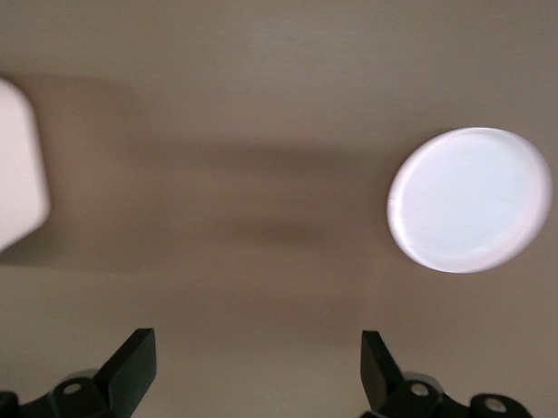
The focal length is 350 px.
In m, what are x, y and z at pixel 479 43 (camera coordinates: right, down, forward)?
(0.223, -0.184, 0.384)

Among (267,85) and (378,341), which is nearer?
(378,341)

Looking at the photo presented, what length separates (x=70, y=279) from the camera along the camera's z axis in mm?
513

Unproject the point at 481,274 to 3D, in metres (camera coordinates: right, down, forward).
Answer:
(0.271, 0.087, 0.461)

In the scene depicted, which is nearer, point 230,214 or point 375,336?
point 375,336

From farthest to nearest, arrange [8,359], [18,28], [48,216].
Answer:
[8,359]
[48,216]
[18,28]

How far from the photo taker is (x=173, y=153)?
1.469 ft

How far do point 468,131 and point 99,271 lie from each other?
1.710 ft

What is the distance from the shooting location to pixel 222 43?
0.406m

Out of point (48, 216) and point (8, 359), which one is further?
point (8, 359)

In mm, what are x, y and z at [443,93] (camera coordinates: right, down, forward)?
(190, -134, 402)

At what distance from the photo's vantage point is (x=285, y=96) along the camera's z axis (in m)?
0.417

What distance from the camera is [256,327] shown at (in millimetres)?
512

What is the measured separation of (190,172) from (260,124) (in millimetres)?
110

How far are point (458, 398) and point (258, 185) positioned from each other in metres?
0.443

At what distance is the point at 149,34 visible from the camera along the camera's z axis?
0.409m

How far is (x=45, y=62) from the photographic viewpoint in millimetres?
426

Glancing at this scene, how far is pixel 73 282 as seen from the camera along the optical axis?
514mm

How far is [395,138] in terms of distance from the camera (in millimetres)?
421

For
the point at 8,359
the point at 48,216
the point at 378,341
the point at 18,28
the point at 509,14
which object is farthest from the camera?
the point at 8,359

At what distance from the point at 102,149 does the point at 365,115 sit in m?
0.334

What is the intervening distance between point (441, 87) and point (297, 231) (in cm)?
24.5

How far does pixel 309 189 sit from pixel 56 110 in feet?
1.093
